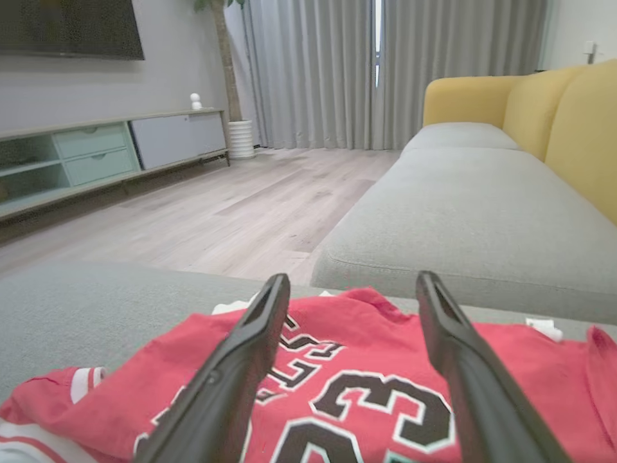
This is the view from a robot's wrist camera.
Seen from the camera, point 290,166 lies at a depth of 9.5 feet.
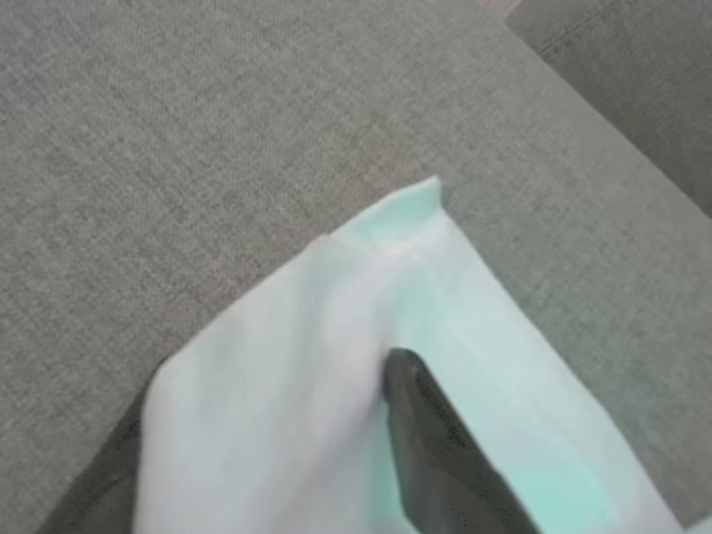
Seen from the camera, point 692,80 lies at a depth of 0.9 feet.
